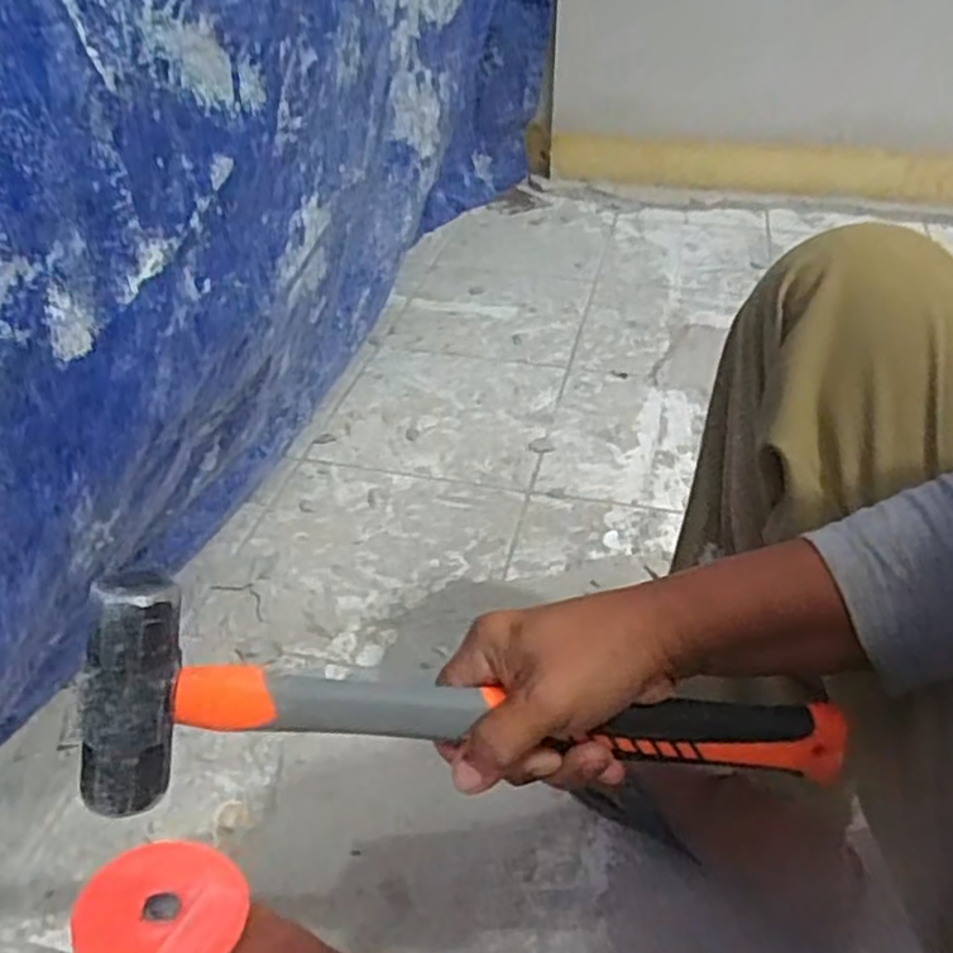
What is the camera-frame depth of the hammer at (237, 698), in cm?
40.3
